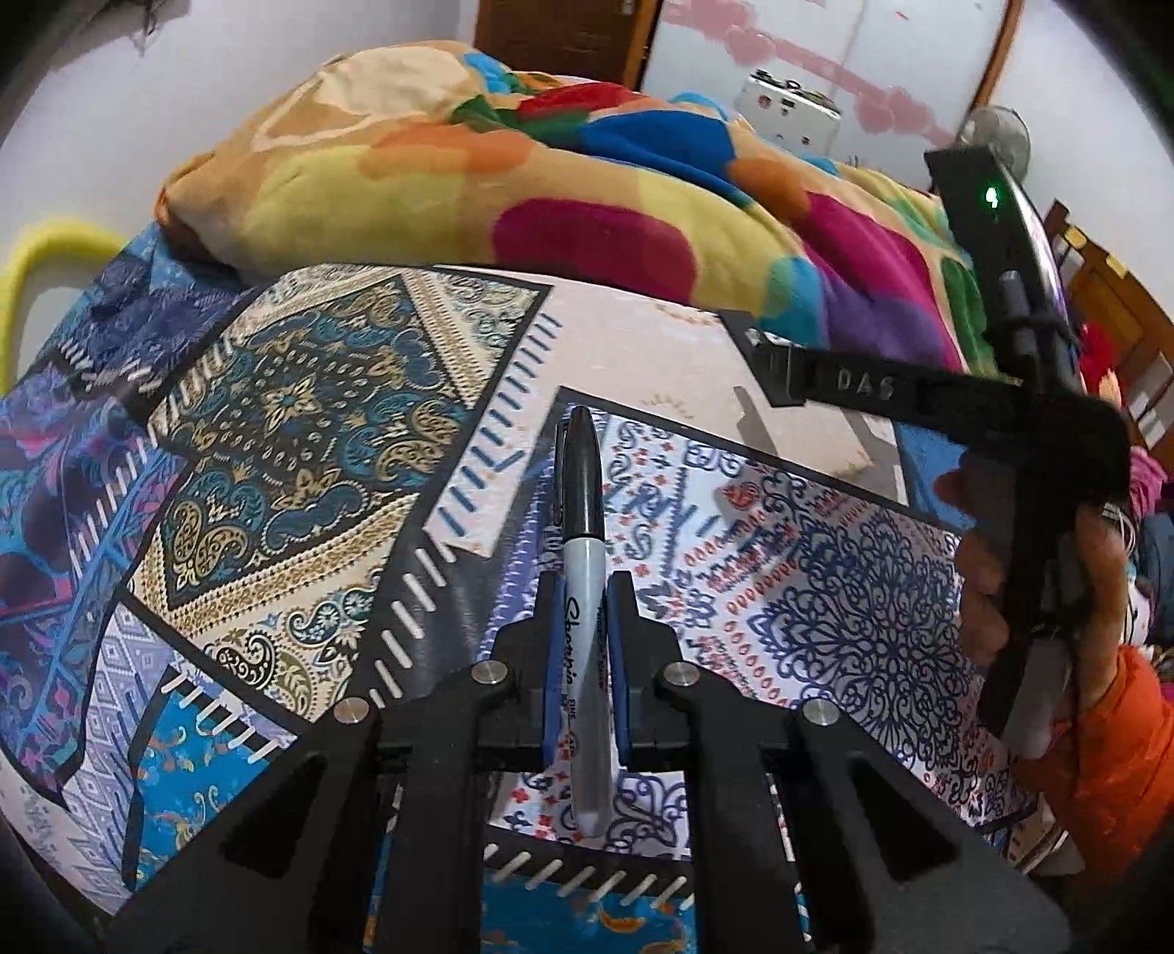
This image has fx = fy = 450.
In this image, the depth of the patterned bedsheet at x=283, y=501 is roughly 14.7 centimeters.
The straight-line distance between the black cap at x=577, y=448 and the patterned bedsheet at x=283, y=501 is 11.7 centimeters.
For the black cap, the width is 1.5 centimeters.
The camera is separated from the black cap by 14.6 centimeters.
